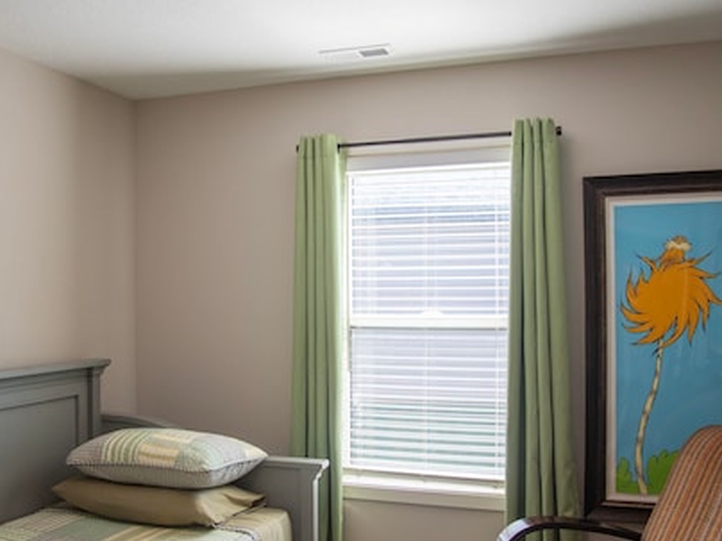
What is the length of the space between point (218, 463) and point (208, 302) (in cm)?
115

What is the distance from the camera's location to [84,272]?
355 cm

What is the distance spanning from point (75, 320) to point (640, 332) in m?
2.57

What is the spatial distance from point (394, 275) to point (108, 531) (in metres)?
1.71

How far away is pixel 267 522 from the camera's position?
115 inches

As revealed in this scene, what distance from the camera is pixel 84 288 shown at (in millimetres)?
3549

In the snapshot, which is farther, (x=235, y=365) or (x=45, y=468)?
(x=235, y=365)

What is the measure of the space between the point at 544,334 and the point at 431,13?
1393 millimetres

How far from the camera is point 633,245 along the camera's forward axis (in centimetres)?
319

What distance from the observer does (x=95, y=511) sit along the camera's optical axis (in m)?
2.88

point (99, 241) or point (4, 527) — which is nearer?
point (4, 527)

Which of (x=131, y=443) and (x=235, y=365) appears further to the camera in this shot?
(x=235, y=365)

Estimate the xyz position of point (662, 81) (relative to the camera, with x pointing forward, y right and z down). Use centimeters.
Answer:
(324, 127, -80)

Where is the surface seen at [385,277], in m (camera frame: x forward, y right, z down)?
(3.58, 0.11, 0.04)

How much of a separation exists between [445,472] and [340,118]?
1.77 m

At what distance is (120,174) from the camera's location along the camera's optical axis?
12.6 feet

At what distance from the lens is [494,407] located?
3.39 metres

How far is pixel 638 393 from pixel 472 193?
1.13m

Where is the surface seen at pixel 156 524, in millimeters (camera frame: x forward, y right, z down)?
(2802, -803, 996)

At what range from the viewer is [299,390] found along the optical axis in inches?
138

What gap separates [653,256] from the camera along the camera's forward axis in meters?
3.17
